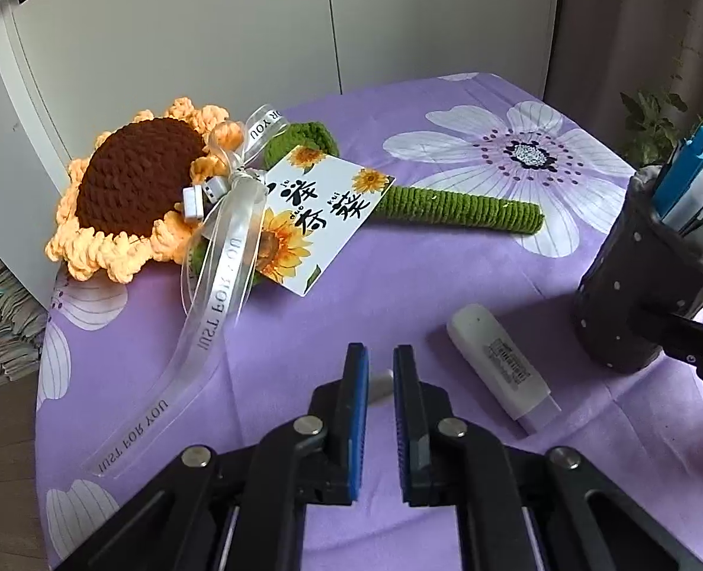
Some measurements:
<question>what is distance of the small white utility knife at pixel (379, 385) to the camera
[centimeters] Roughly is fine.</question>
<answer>about 18 centimeters</answer>
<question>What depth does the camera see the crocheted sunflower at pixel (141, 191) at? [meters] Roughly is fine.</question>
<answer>about 0.23 meters</answer>
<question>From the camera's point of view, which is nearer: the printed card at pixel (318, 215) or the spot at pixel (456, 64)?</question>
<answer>the printed card at pixel (318, 215)</answer>
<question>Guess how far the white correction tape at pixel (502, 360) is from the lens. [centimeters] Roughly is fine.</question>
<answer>about 17 centimeters</answer>
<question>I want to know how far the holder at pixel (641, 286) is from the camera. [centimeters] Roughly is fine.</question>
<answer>about 12 centimeters</answer>
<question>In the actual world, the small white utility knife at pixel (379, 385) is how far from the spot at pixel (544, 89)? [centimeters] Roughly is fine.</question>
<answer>about 96 centimeters</answer>
